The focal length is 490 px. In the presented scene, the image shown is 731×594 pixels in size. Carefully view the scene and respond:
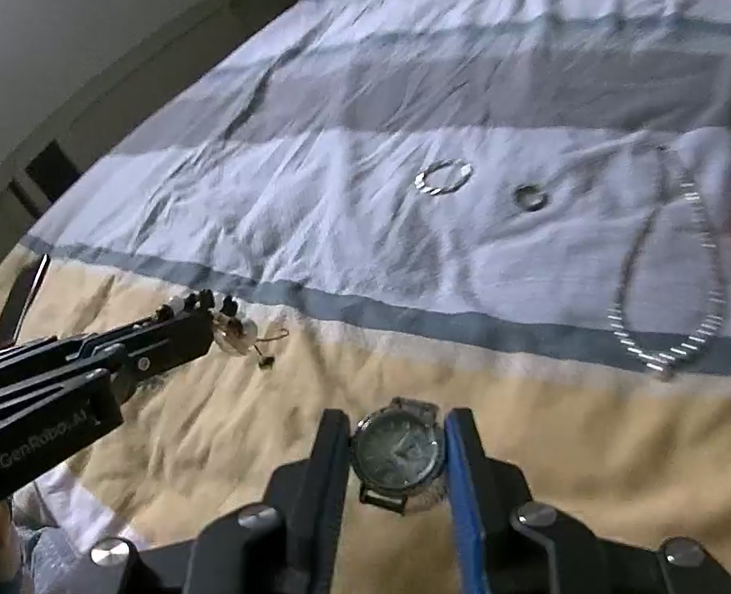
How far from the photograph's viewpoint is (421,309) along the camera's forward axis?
282mm

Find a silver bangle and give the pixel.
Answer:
(443, 178)

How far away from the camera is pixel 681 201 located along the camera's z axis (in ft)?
0.831

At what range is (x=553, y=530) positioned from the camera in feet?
0.238

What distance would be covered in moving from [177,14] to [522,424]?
1675 millimetres

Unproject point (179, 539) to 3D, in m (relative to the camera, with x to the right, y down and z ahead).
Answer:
(-0.106, 0.135, 0.237)

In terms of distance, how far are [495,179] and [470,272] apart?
0.282 ft

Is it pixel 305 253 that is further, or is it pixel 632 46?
pixel 632 46

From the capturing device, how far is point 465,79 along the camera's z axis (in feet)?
1.476

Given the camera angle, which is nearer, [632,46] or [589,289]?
[589,289]

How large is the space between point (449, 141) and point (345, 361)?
21.1cm

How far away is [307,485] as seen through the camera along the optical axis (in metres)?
0.087

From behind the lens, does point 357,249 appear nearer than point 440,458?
No

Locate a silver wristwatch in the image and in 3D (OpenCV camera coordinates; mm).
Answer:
(401, 454), at (8, 36, 108)

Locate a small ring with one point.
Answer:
[531,198]

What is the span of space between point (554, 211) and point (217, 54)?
160.9 cm

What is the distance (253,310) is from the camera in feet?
1.103

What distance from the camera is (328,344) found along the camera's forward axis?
29.2 cm

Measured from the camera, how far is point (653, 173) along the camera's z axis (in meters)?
0.276

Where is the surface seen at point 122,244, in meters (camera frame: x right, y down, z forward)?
(-0.267, -0.057, 0.491)

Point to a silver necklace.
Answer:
[669, 277]
